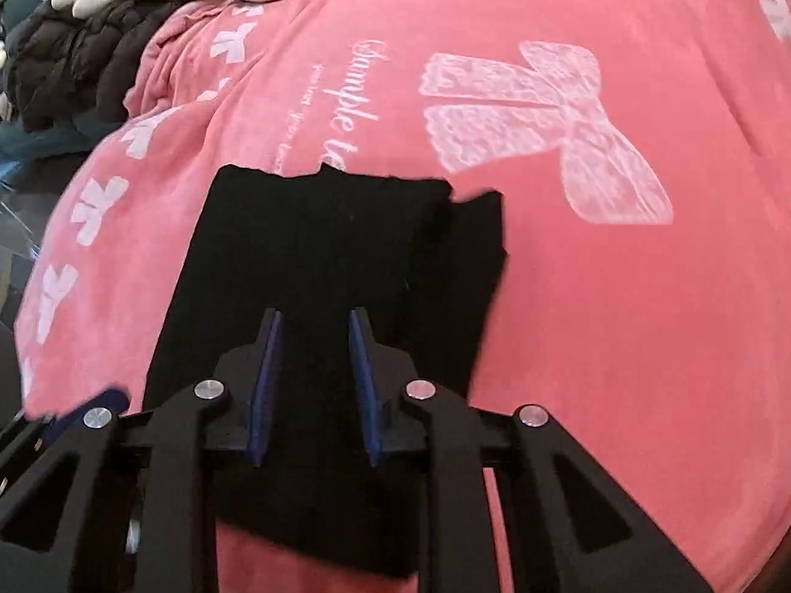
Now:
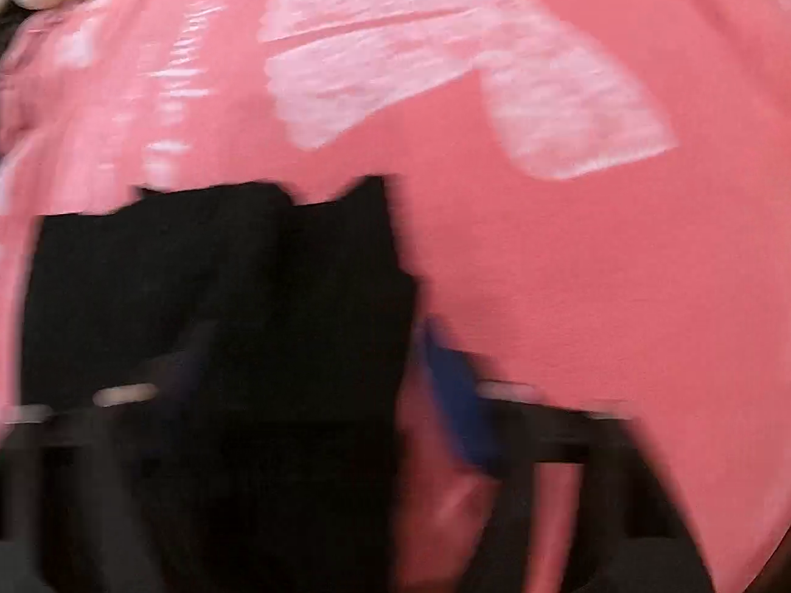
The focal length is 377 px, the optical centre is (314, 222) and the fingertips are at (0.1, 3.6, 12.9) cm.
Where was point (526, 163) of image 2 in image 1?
[576, 207]
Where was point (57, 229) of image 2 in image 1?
[240, 178]
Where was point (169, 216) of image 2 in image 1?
[352, 187]
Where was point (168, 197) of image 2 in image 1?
[348, 176]
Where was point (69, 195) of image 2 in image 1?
[243, 159]
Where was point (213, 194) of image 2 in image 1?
[389, 181]
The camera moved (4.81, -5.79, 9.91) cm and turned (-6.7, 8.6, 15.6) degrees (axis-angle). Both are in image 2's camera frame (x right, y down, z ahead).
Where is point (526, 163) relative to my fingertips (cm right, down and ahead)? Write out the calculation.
Same point in image 1: (576, 207)
Lens distortion: too large to triangulate
Depth ≈ 15.0 cm
Right of the camera ≈ 9.6 cm
Down from the camera ≈ -2.6 cm
From the fingertips = (right, down, depth) − fingertips = (9.6, -2.6, 15.0) − (0.1, 3.6, 12.9) = (9.5, -6.2, 2.1) cm
Would the fingertips close on that exact spot? no
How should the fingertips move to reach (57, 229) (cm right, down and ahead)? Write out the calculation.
Same point in image 1: (240, 178)
Lens distortion: too large to triangulate
Depth ≈ 20.9 cm
Right of the camera ≈ -17.2 cm
Down from the camera ≈ 0.5 cm
From the fingertips = (right, down, depth) − fingertips = (-17.2, 0.5, 20.9) − (0.1, 3.6, 12.9) = (-17.3, -3.1, 8.0) cm
Would the fingertips close on that exact spot? no
